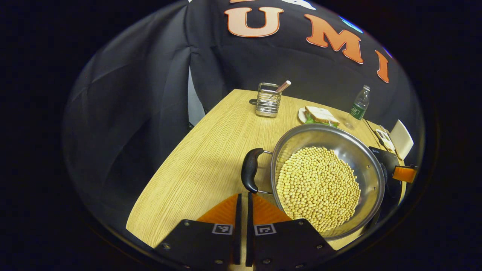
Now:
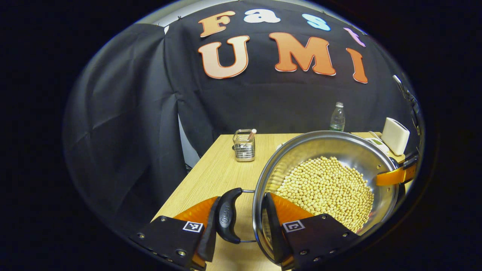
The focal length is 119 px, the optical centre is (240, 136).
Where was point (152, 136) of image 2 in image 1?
[160, 87]
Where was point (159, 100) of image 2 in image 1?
[172, 52]
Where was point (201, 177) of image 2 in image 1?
[212, 131]
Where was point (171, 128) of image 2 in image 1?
[179, 80]
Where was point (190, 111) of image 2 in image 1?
[203, 65]
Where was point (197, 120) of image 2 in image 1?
[210, 74]
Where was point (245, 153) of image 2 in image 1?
[262, 112]
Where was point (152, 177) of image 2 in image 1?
[154, 130]
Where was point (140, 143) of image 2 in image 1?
[146, 95]
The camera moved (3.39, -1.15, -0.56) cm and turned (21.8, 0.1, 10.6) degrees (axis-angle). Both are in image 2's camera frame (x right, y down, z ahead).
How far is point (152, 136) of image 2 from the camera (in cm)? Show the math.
In image 1: (160, 87)
Lens distortion: too large to triangulate
Depth by eye ≈ 43.8 cm
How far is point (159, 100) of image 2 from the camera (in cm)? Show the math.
In image 1: (172, 52)
Lens distortion: too large to triangulate
Depth by eye ≈ 46.5 cm
